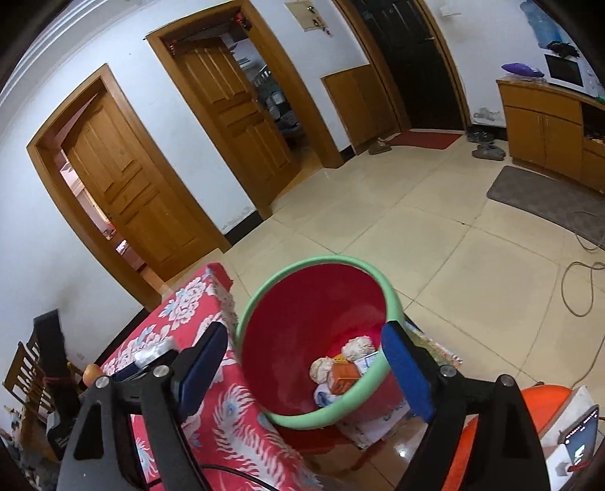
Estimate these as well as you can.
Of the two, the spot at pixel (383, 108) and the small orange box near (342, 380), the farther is the spot at pixel (383, 108).
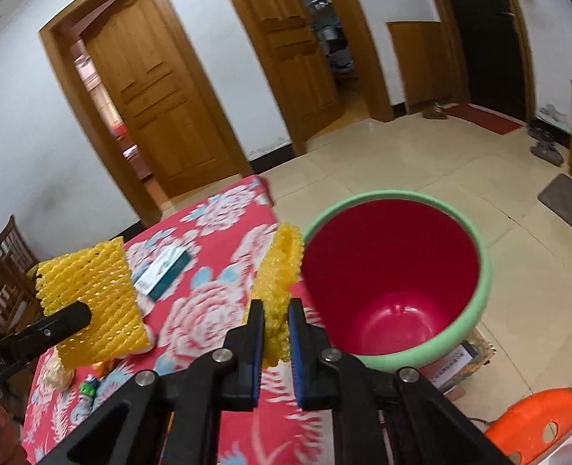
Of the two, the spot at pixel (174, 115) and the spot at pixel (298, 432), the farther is the spot at pixel (174, 115).
